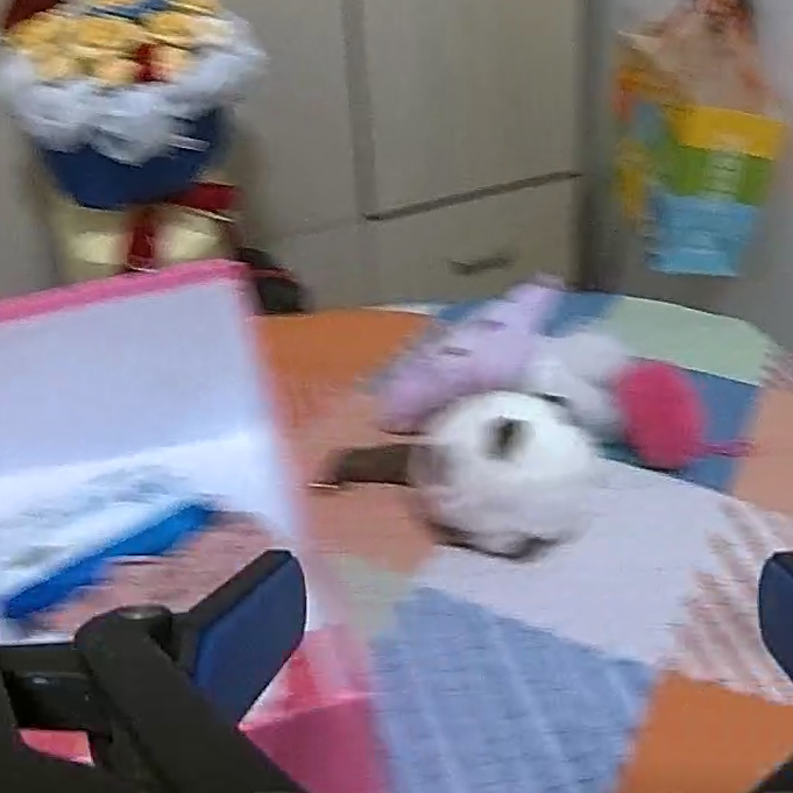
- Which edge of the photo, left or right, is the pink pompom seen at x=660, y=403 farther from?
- left
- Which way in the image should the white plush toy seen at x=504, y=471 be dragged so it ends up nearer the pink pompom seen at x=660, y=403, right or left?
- right
